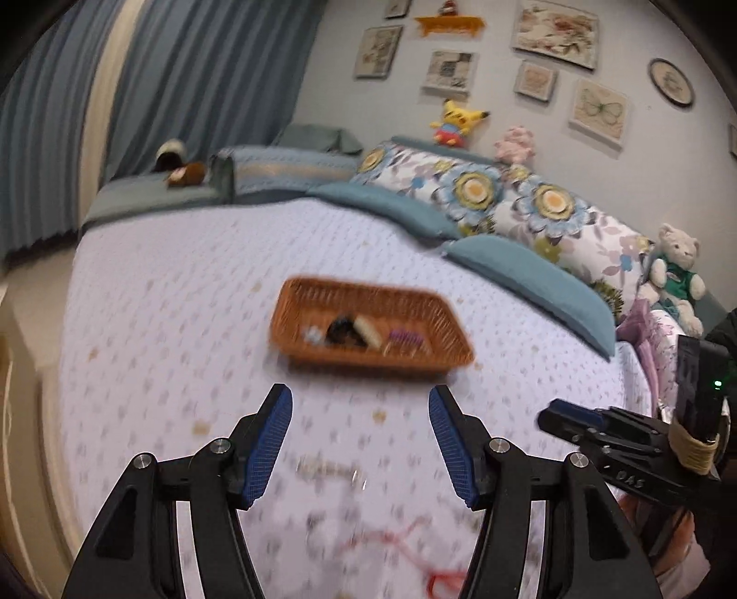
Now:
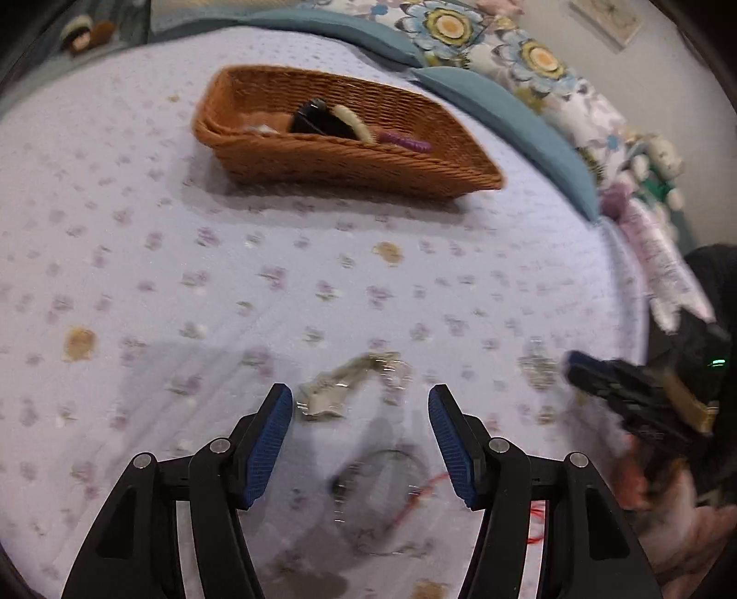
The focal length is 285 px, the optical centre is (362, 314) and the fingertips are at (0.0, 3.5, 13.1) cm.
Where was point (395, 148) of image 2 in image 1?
[394, 350]
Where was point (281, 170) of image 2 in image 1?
[321, 361]
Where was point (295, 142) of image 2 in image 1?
[325, 353]
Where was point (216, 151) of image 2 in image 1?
[283, 349]
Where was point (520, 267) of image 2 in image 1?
[501, 421]
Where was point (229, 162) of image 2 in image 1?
[290, 354]
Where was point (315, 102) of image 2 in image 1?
[344, 316]
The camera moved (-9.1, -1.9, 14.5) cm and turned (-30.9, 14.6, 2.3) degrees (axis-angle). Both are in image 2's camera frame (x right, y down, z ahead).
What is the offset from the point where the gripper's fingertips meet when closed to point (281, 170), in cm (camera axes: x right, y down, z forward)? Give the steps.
Match in image 1: (321, 361)
Lens distortion: too large to triangulate
Depth ≈ 19.1 cm
Right of the camera ≈ -6.2 cm
Down from the camera ≈ -11.0 cm
From the fingertips = (right, down, depth) - fingertips = (-6.2, -11.0, 19.1) - (0.0, 3.5, 13.1) = (-6.2, -14.5, 6.0) cm
Between the fingers? no
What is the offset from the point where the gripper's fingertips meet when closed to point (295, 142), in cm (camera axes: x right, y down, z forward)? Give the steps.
Match in image 1: (325, 353)
Lens distortion: too large to triangulate
Depth ≈ 15.6 cm
Right of the camera ≈ -4.3 cm
Down from the camera ≈ -11.1 cm
From the fingertips = (right, down, depth) - fingertips = (-4.3, -11.1, 15.6) - (0.0, 3.5, 13.1) = (-4.3, -14.6, 2.5) cm
Between the fingers? no
